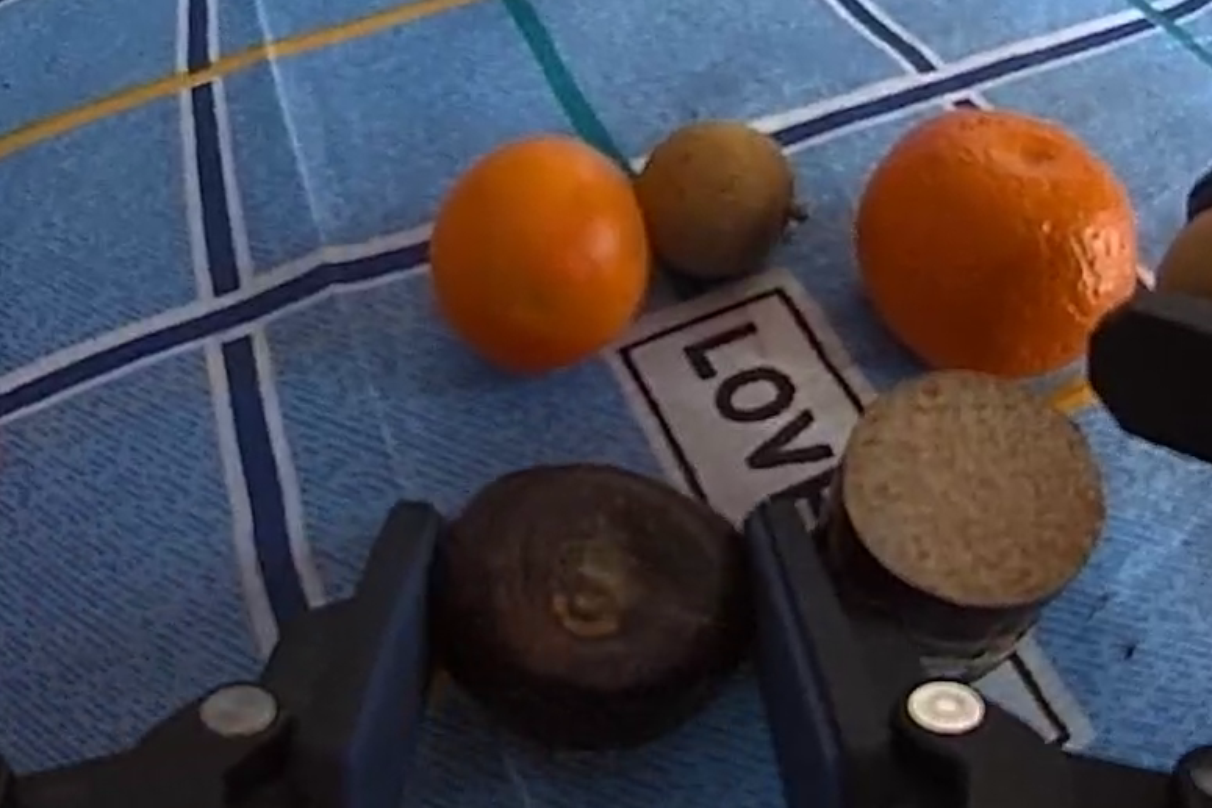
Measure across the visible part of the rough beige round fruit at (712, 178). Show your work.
Real size ≈ 2.7 cm
Edge pixels: (695, 122), (743, 274)
Size in the image = √((743 − 695)² + (274 − 122)²) = 159 px
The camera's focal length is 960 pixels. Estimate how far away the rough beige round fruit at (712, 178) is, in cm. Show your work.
Depth = focal length × real size ÷ size in the image = 960 × 2.7 ÷ 159 = 16.3 cm
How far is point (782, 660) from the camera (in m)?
0.09
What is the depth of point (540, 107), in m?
0.20
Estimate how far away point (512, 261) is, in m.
0.14
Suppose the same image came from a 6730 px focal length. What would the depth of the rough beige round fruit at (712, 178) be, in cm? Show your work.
Depth = focal length × real size ÷ size in the image = 6730 × 2.7 ÷ 159 = 114.3 cm
